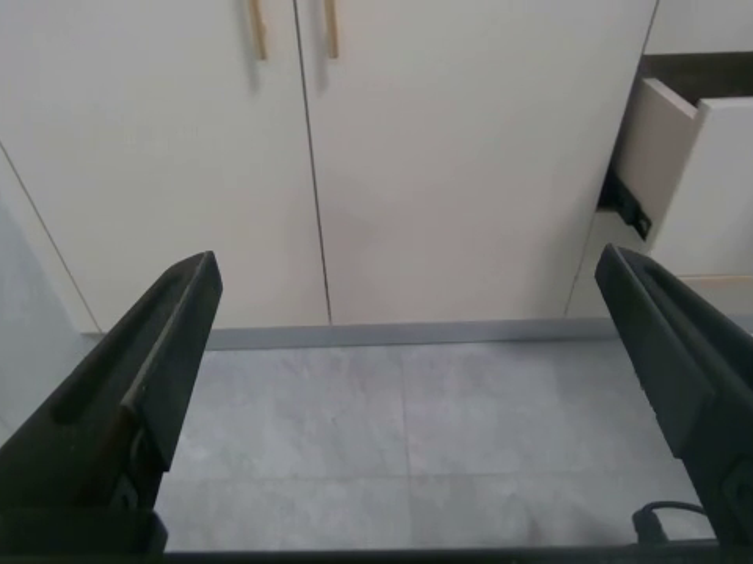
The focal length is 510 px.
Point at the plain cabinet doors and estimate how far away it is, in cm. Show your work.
Location: (454, 157)
Opposite edges: (314, 162), (607, 162)
Span in pixels = 607 - 314 = 293 px
Physical span ~ 40.2 cm
Depth = focal length * physical span / span in pixels = 510 * 40.2 / 293 = 70.0 cm
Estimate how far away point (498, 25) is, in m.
0.583
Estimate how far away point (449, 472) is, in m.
0.809
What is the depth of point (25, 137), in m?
0.644
